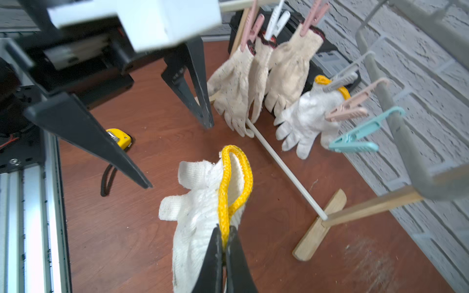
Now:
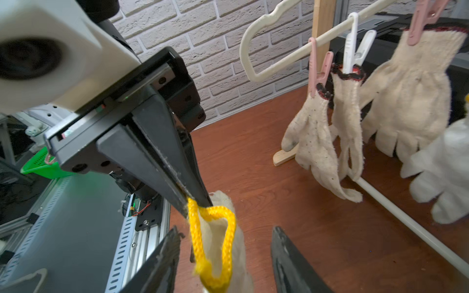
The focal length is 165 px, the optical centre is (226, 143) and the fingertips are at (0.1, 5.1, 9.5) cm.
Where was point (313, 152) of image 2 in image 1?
[231, 98]
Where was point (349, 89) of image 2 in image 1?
[265, 53]
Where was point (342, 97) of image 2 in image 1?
[259, 59]
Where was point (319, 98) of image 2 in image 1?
[248, 52]
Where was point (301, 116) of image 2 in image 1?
[228, 65]
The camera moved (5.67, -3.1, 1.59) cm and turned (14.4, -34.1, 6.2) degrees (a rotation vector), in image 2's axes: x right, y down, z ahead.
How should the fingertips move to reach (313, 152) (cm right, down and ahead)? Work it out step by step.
In image 1: (231, 98)
Lens distortion: small
Without the rotation = (231, 98) rotated by (-14.4, 34.1, -6.2) degrees = (339, 130)
Disparity in x = 339 − 313 = 26 px
Pixels from centre = 339 − 226 = 113 px
Depth = (focal length × move right − pixels from centre × move ahead) / disparity = (165 × 5.67 − 113 × 1.59) / 26 = (935.55 − 179.67) / 26 = 755.88 / 26 = 29.1 cm
Right of the camera ≈ 15.5 cm
Down from the camera ≈ 1.4 cm
Offset = (right, down, depth) − fingertips = (15.5, 1.4, 29.1) − (0.1, 5.1, 9.5) = (15.4, -3.7, 19.6) cm
If I closed now, would that point be between the fingertips? no
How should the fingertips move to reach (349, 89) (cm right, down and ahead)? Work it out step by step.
In image 1: (265, 53)
Lens distortion: small
Without the rotation = (265, 53) rotated by (-14.4, 34.1, -6.2) degrees = (377, 69)
Disparity in x = 377 − 349 = 28 px
Pixels from centre = 377 − 226 = 151 px
Depth = (focal length × move right − pixels from centre × move ahead) / disparity = (165 × 5.67 − 151 × 1.59) / 28 = (935.55 − 240.09) / 28 = 695.46 / 28 = 24.8 cm
Right of the camera ≈ 18.7 cm
Down from the camera ≈ -7.6 cm
Offset = (right, down, depth) − fingertips = (18.7, -7.6, 24.8) − (0.1, 5.1, 9.5) = (18.6, -12.7, 15.3) cm
If I closed now, would that point be between the fingertips? no
